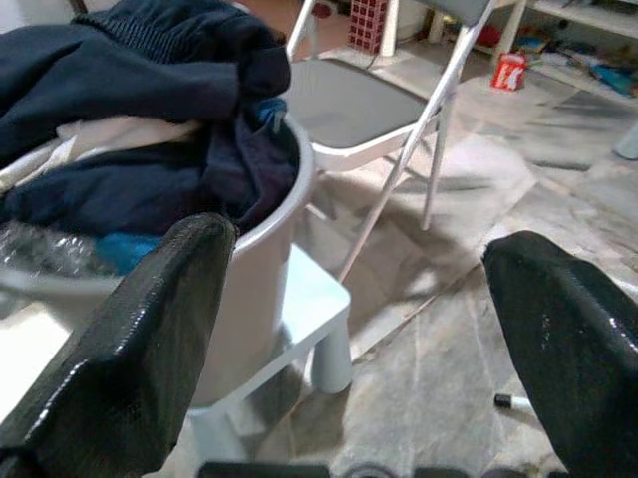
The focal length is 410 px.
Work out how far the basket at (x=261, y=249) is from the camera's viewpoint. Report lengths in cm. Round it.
33
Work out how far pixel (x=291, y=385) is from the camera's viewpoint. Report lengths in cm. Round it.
83
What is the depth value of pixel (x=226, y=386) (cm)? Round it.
50
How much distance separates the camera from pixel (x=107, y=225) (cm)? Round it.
29
